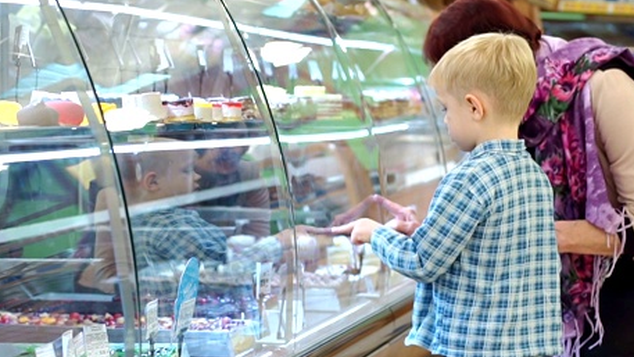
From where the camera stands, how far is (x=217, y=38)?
2.74m

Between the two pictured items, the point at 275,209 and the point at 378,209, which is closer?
the point at 275,209

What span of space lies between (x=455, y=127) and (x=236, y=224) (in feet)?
2.33

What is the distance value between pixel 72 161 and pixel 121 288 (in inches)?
10.0

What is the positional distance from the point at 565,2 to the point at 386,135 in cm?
495

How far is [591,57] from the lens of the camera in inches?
98.0

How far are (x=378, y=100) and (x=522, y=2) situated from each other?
4.00 metres

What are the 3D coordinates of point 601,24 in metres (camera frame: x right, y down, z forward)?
(2.14, -1.16, 8.96)

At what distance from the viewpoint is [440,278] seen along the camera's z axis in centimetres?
221

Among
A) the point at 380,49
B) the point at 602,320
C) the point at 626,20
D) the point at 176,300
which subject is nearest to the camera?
the point at 176,300

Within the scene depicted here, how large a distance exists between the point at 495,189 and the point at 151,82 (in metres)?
0.85

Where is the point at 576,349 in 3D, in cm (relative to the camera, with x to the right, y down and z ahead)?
(56, 37, 258)

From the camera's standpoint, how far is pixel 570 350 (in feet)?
8.55

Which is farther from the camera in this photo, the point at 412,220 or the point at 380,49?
the point at 380,49

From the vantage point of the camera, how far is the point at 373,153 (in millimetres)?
3435

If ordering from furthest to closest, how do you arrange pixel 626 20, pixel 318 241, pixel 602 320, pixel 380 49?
pixel 626 20
pixel 380 49
pixel 318 241
pixel 602 320

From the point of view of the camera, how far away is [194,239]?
2535mm

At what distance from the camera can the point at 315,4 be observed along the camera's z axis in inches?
133

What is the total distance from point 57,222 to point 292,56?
0.99 metres

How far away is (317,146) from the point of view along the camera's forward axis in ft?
10.1

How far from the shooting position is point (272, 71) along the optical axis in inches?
113

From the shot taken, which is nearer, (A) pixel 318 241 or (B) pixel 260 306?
(B) pixel 260 306

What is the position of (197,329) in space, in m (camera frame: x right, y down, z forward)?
(-0.24, 0.31, 2.46)
